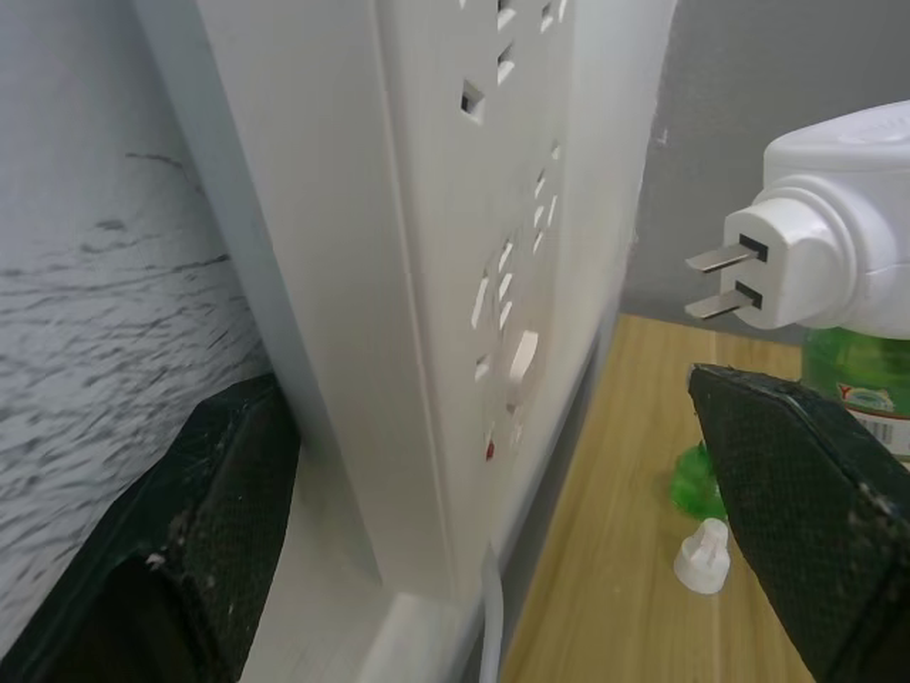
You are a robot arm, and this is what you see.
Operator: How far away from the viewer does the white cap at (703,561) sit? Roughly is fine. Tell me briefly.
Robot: The range from the camera to the white cap at (703,561) is 0.30 m.
